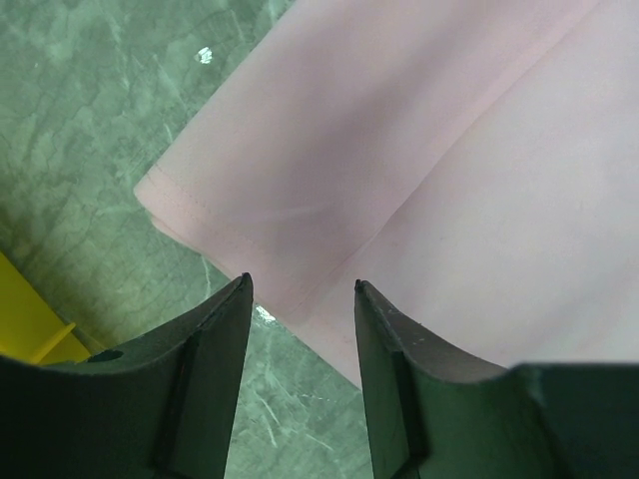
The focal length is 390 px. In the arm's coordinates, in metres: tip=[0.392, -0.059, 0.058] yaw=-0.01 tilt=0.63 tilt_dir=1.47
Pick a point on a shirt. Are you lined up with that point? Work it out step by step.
Shirt: pixel (449, 150)
Spot straight below the gripper: (301, 253)
Offset right in the picture ~ 0.070 m
Offset up in the picture ~ 0.051 m
Picture right, in the arm's axes = (cos(yaw), sin(yaw)) = (cos(-0.01), sin(-0.01)) = (1.000, -0.010)
Picture up, in the arm's axes = (-sin(yaw), cos(yaw)) = (0.010, 1.000)
Move = offset right * picture right + offset up * picture up = 0.070 * (1.000, -0.010) + 0.051 * (0.010, 1.000) = (0.071, 0.050) m
Goal = tip + move = (0.392, -0.059) + (0.071, 0.050) = (0.463, -0.009) m
Length of the move = sqrt(0.071**2 + 0.050**2) = 0.087 m
Lined up (within 0.02 m)? 0.087 >= 0.02, so no
